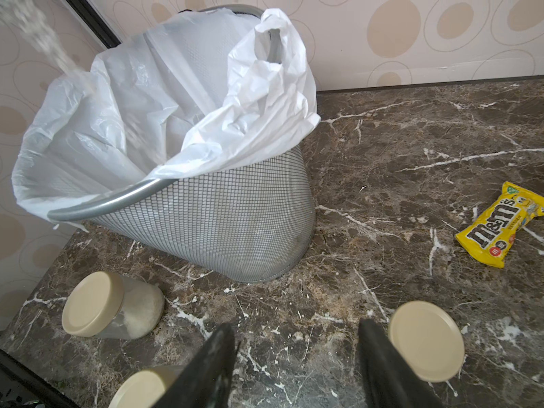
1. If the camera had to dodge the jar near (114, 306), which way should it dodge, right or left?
Right.
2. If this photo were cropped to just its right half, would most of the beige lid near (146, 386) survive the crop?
No.
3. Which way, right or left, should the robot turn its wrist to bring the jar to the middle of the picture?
Left.
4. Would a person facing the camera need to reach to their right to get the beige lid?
Yes.
